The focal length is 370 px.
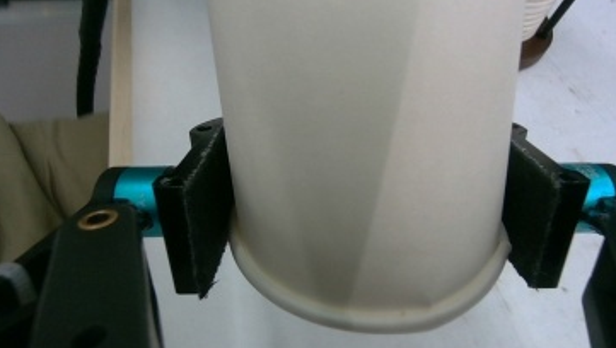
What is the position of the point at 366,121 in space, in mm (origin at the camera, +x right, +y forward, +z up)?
(10, 63, 9)

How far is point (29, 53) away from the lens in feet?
3.552

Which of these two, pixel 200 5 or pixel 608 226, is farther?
pixel 200 5

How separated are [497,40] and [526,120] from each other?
8.18 inches

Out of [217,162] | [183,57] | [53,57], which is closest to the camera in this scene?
[217,162]

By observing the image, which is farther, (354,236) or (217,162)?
(217,162)

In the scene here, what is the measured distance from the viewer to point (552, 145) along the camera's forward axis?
0.744 feet

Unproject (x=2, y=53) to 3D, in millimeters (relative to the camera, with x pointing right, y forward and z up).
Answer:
(-869, 1077, 344)

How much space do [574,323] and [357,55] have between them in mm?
185

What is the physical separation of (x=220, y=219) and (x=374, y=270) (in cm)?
4.2

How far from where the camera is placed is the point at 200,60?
250mm

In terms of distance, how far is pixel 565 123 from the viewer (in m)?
0.238

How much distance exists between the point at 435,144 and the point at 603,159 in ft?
0.743

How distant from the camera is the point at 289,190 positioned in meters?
0.073

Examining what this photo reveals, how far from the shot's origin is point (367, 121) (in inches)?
2.48

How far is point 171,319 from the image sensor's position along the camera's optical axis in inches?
6.46

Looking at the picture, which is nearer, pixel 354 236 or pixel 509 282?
pixel 354 236

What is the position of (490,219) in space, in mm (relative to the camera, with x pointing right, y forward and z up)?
(40, 80, -10)

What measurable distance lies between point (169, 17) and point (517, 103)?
0.839ft

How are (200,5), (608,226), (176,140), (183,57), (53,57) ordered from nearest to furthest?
(608,226) → (176,140) → (183,57) → (200,5) → (53,57)

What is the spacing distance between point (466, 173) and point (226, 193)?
0.196 feet

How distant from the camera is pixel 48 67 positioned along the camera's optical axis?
1061 millimetres

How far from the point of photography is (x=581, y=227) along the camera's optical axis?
0.259 ft
